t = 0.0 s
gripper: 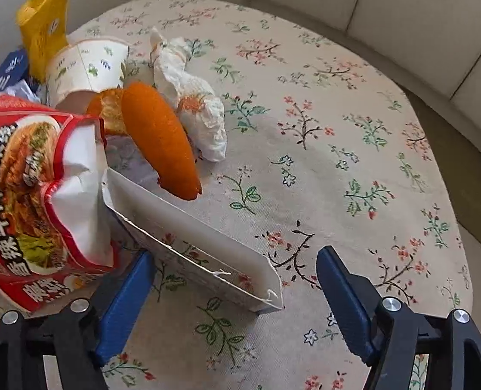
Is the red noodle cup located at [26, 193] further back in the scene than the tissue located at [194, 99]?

No

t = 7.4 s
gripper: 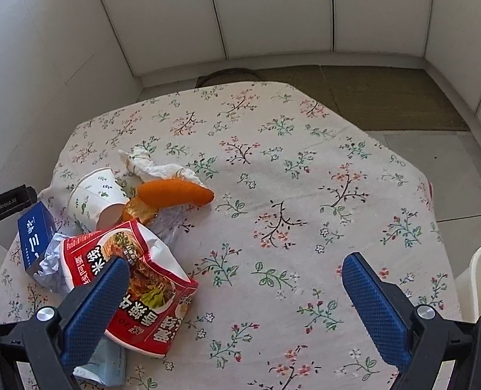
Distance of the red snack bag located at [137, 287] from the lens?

0.198 m

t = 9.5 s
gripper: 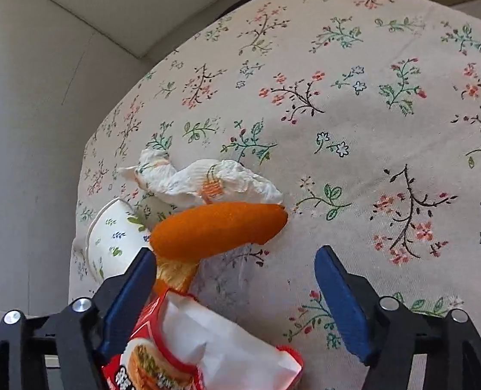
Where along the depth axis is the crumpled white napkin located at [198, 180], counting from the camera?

0.176 m

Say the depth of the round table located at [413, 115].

0.133 m

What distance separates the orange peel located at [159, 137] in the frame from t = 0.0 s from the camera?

0.127 m

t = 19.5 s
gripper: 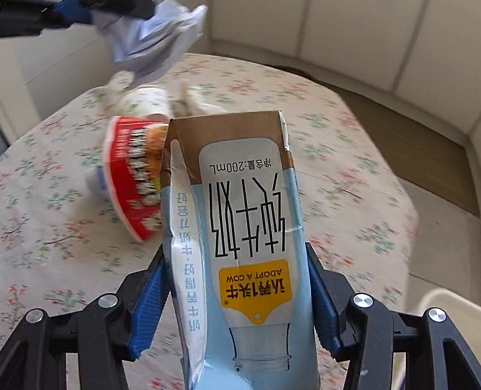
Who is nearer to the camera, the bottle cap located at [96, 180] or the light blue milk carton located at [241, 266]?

The light blue milk carton

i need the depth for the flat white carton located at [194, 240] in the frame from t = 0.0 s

0.116 m

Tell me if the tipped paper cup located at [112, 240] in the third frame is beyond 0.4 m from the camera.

No

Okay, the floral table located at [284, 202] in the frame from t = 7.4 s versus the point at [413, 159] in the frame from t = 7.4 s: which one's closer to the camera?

The floral table located at [284, 202] in the frame from t = 7.4 s

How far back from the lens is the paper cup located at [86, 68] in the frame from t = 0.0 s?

0.161 m

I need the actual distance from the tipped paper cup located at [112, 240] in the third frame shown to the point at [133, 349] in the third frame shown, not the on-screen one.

0.102 m

